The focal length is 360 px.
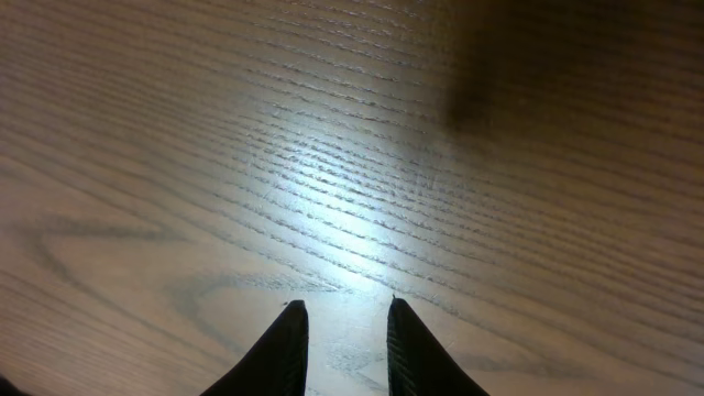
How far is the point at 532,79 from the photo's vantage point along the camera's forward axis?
0.115 m

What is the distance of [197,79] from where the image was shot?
14.0cm

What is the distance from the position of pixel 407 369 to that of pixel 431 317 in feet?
0.330

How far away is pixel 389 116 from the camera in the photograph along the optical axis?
130 mm

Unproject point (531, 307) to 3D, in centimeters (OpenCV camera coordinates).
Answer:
(7.7, 4.6, 14.8)

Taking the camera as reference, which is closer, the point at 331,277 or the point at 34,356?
the point at 331,277

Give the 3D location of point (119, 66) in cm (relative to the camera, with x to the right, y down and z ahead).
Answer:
(-9.4, -5.3, 14.5)

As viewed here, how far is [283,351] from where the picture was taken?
0.066 metres

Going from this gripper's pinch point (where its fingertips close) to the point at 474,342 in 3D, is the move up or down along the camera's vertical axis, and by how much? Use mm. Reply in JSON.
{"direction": "down", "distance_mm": 32}

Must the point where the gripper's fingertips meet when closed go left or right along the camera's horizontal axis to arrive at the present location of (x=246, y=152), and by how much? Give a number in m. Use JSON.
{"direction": "left", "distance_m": 0.042}

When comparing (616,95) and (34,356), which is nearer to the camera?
(616,95)

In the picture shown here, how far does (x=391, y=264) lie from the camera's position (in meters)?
0.155

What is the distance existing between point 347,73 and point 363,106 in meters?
0.013

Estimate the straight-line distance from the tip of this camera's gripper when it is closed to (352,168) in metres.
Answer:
0.065

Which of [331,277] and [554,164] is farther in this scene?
[331,277]

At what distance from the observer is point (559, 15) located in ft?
0.349

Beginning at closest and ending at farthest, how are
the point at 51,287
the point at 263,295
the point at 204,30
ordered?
1. the point at 204,30
2. the point at 263,295
3. the point at 51,287

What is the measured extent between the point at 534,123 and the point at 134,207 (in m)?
0.178

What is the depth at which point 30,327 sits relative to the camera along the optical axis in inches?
9.33

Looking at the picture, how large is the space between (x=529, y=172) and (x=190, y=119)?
0.438ft

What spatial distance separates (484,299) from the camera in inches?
5.99

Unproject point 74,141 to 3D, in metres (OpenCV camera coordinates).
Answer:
(-0.129, -0.026, 0.166)

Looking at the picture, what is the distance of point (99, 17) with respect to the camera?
0.138m

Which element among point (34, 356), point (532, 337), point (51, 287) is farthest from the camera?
point (34, 356)

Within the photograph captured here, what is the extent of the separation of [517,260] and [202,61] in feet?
0.477

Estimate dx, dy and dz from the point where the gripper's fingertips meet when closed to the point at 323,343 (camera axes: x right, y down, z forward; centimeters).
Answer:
(-1.3, 4.1, 8.8)

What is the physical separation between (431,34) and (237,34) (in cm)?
6.9
